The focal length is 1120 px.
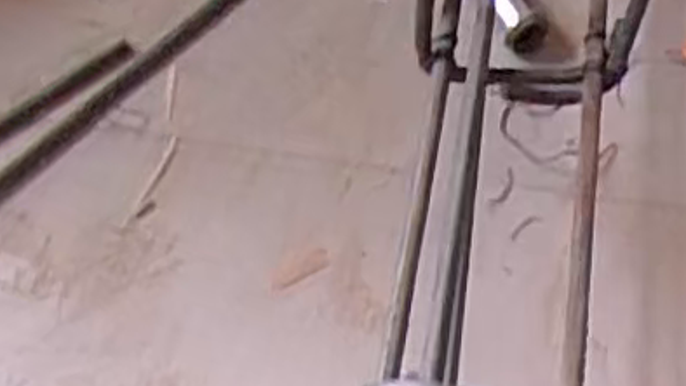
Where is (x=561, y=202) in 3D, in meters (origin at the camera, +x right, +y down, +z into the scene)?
(0.105, 0.005, 0.534)

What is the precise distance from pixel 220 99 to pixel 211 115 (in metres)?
0.011

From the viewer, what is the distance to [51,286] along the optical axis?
526 mm

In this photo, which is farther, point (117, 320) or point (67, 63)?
point (67, 63)

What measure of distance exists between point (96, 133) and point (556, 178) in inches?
8.94

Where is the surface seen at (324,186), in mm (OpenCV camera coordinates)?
(-9, -3, 544)

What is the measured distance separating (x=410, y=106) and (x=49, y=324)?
7.79 inches

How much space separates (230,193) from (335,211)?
1.99 inches

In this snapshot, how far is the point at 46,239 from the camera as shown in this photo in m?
0.539

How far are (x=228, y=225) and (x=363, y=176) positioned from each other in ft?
0.221

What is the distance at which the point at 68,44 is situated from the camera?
0.600 meters

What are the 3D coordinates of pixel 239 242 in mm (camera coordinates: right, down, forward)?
(-48, 23, 528)

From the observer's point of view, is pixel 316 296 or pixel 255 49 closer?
pixel 316 296

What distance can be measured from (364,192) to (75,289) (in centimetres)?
13.9

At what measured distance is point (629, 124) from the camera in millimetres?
532

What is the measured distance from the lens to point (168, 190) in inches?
21.41

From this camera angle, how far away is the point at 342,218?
53.3cm

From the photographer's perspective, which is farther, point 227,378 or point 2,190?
point 2,190

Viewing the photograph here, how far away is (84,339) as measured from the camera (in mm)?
507

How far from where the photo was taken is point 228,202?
0.540 metres

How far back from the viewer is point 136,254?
527 mm

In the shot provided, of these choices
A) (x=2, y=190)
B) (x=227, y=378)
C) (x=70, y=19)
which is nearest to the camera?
(x=227, y=378)

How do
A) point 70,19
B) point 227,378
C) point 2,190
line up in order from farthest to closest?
point 70,19, point 2,190, point 227,378
